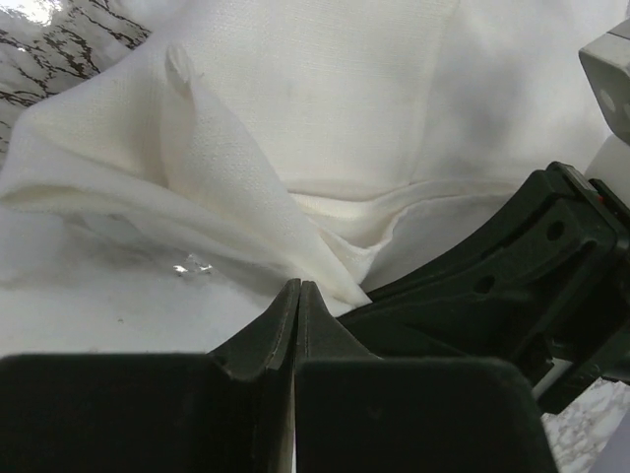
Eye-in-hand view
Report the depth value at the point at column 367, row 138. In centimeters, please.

about 17.8 centimeters

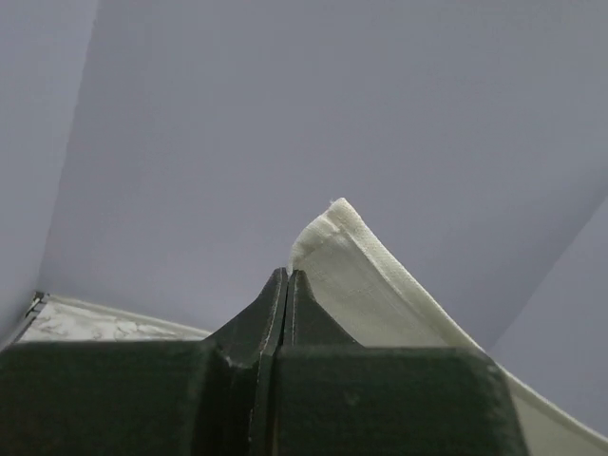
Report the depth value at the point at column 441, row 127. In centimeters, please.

about 79.4 centimeters

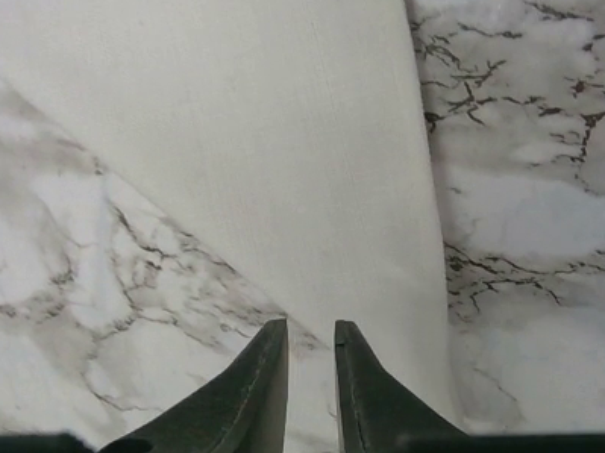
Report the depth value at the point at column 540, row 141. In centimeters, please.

about 15.5 centimeters

